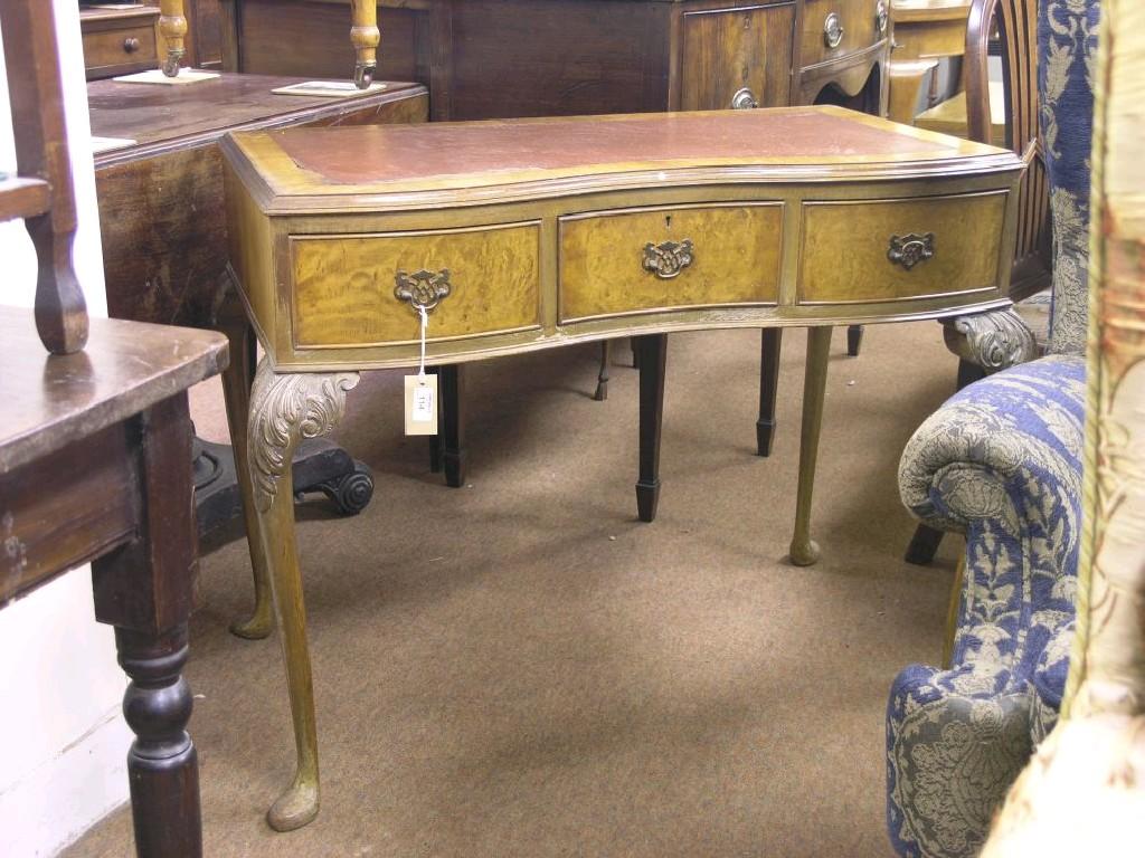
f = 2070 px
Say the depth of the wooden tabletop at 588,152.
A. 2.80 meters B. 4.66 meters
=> A. 2.80 meters
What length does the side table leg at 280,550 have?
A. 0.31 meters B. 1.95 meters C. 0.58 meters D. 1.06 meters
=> C. 0.58 meters
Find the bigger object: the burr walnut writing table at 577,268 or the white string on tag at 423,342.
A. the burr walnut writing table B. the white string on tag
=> A. the burr walnut writing table
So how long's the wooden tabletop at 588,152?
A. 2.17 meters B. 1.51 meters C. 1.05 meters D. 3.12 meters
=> C. 1.05 meters
